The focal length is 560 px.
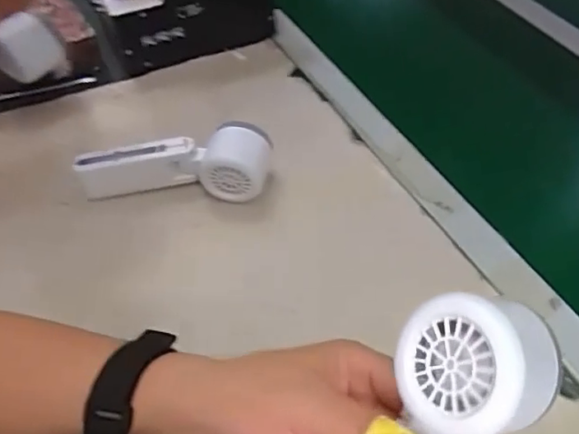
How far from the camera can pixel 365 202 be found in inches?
20.73

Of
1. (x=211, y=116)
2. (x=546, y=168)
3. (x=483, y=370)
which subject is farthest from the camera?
(x=546, y=168)

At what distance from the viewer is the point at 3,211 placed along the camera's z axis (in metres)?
0.525

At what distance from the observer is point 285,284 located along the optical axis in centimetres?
52.5

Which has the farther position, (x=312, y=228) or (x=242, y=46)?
(x=242, y=46)

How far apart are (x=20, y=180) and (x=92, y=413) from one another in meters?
0.300

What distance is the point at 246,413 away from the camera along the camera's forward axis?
26.8cm

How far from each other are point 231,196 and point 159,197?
6.6cm

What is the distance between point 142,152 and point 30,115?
0.164 meters

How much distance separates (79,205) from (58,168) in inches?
1.72

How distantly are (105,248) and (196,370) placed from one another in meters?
0.269

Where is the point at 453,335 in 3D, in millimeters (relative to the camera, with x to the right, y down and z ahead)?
(67, 49, 225)

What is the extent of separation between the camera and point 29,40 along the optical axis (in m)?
0.559

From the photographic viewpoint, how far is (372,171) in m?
0.540

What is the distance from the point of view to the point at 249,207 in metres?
0.526

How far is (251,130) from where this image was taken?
0.514 meters

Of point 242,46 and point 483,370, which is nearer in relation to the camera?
point 483,370

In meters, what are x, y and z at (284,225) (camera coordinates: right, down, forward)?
(-0.003, 0.007, 0.524)

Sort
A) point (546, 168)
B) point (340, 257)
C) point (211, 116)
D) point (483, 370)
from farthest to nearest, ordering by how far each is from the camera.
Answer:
point (546, 168), point (211, 116), point (340, 257), point (483, 370)

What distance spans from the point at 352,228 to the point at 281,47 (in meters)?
0.273

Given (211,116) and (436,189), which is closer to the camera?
(436,189)

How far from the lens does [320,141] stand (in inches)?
22.26

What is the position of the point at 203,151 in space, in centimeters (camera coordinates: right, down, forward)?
(-7.6, -6.1, 52.6)
